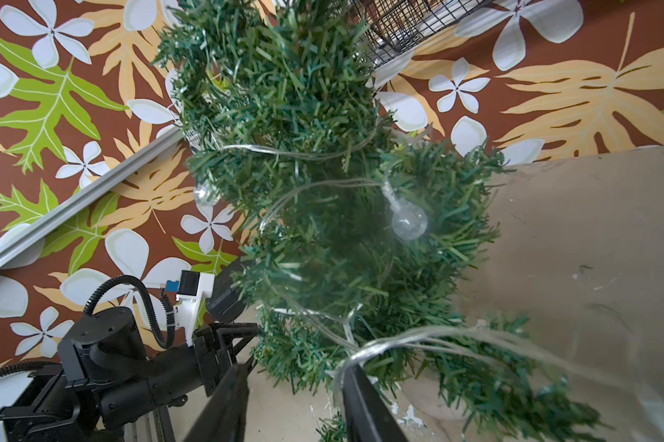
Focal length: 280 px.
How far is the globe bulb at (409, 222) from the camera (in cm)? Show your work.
True size ~ 1.7 cm
Edge pixels: (393, 214), (425, 230)
Size in pixels = sqrt((425 - 393)**2 + (230 - 214)**2) = 36 px
Depth = focal length * true size / size in pixels = 280 * 1.7 / 36 = 13.2 cm
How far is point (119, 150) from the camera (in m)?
0.638
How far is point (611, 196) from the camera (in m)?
0.352
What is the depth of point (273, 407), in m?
0.417
